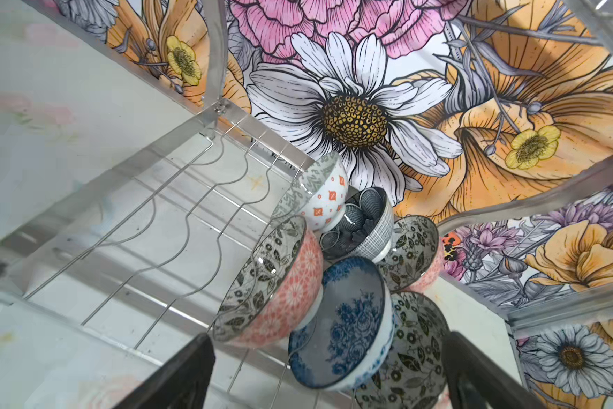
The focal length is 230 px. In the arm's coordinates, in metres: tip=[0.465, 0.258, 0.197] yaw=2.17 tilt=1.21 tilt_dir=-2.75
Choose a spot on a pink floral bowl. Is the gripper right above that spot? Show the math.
Pink floral bowl: pixel (275, 293)
Where the gripper would land: (232, 388)
Offset right in the picture ≈ -0.006 m (measured parallel to the ground, though from here the point appears right of the landing spot)
Offset up in the picture ≈ 0.039 m
Picture right, in the arm's axes = (cos(yaw), sin(yaw)) = (cos(2.17), sin(2.17)) = (-0.564, 0.826)
Picture up, in the arm's axes = (-sin(yaw), cos(yaw)) = (-0.826, -0.564)
Move = offset right · picture right + offset up · picture up = -0.006 · (-0.564, 0.826) + 0.039 · (-0.826, -0.564) = (-0.029, -0.027) m
New position = tip + move = (0.465, 0.258) + (-0.029, -0.027) = (0.436, 0.231) m
Distance to move = √((-0.029)² + (-0.027)²) = 0.040 m
Lined up (within 0.02 m)? 0.040 ≥ 0.02, so no
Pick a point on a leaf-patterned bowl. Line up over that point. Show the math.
Leaf-patterned bowl: pixel (408, 383)
Where the gripper would land: (232, 388)
Offset right in the picture ≈ 0.170 m
Offset up in the picture ≈ 0.005 m
Picture right, in the arm's axes = (cos(yaw), sin(yaw)) = (cos(2.17), sin(2.17)) = (-0.564, 0.826)
Picture up, in the arm's axes = (-sin(yaw), cos(yaw)) = (-0.826, -0.564)
Move = offset right · picture right + offset up · picture up = 0.170 · (-0.564, 0.826) + 0.005 · (-0.826, -0.564) = (-0.100, 0.138) m
New position = tip + move = (0.465, 0.258) + (-0.100, 0.138) = (0.365, 0.396) m
Distance to move = √((-0.100)² + 0.138²) = 0.170 m
Lined up already (within 0.02 m)? 0.170 ≥ 0.02, so no
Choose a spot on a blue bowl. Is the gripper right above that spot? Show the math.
Blue bowl: pixel (338, 350)
Where the gripper would land: (232, 388)
Offset right in the picture ≈ 0.091 m
Offset up in the picture ≈ 0.030 m
Picture right, in the arm's axes = (cos(yaw), sin(yaw)) = (cos(2.17), sin(2.17)) = (-0.564, 0.826)
Picture up, in the arm's axes = (-sin(yaw), cos(yaw)) = (-0.826, -0.564)
Move = offset right · picture right + offset up · picture up = 0.091 · (-0.564, 0.826) + 0.030 · (-0.826, -0.564) = (-0.076, 0.058) m
New position = tip + move = (0.465, 0.258) + (-0.076, 0.058) = (0.389, 0.316) m
Distance to move = √((-0.076)² + 0.058²) = 0.096 m
Lined up (within 0.02 m)? 0.096 ≥ 0.02, so no
